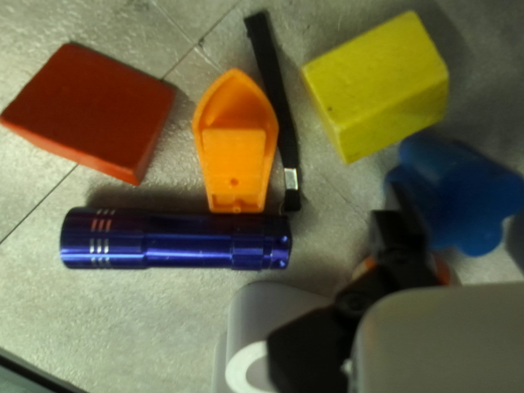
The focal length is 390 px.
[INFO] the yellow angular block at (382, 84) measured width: 1.6 in
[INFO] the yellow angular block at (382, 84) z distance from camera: 4.8 in
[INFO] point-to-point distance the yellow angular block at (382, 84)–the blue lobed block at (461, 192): 1.9 in
